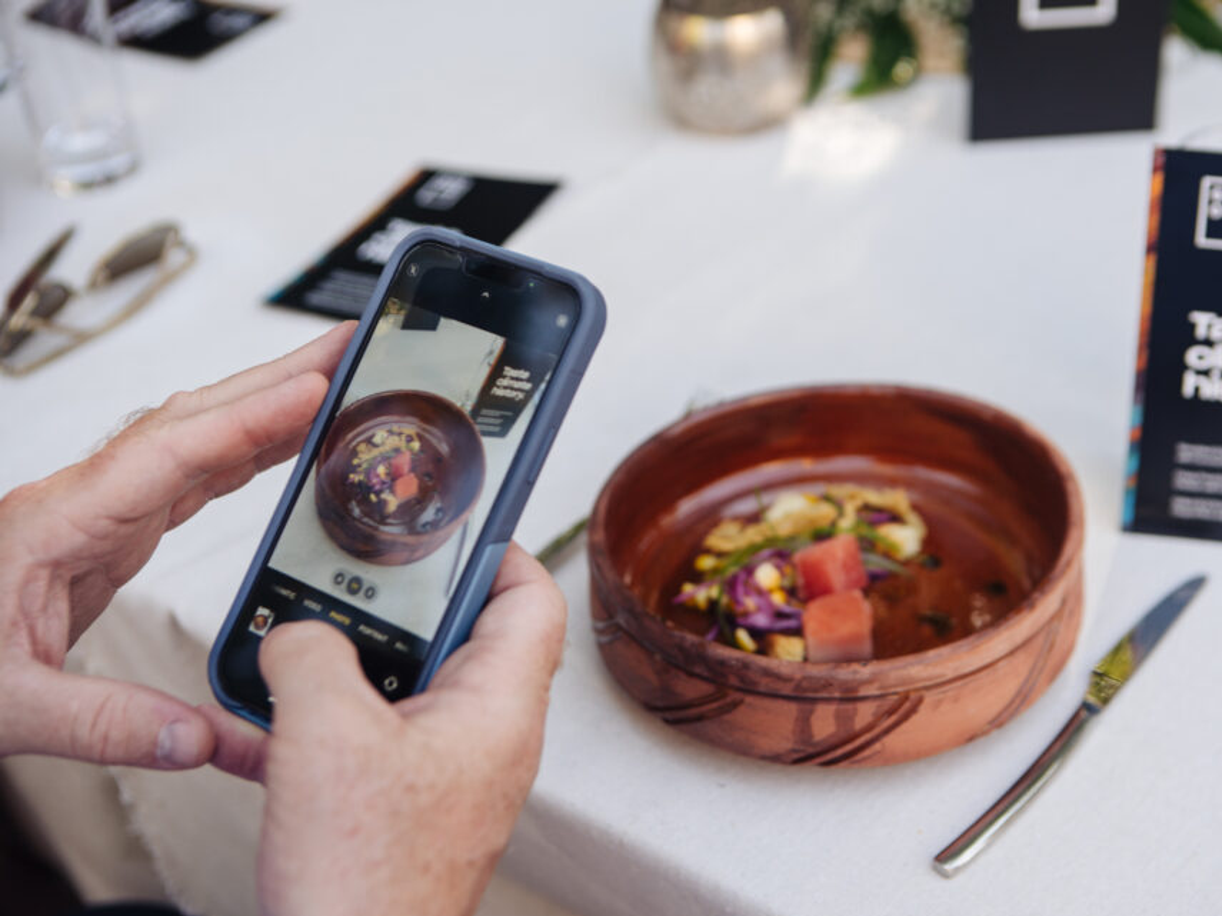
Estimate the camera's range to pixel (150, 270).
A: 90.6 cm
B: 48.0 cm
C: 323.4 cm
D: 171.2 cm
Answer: A
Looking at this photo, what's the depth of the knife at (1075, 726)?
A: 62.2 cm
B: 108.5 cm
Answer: A
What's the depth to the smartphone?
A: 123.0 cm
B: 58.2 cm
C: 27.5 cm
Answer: B
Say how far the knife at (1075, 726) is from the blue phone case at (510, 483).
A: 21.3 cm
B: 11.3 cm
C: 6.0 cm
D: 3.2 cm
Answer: A
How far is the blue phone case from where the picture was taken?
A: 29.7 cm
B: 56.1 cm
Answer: B
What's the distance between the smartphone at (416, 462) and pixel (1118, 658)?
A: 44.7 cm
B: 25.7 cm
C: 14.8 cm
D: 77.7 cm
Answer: B
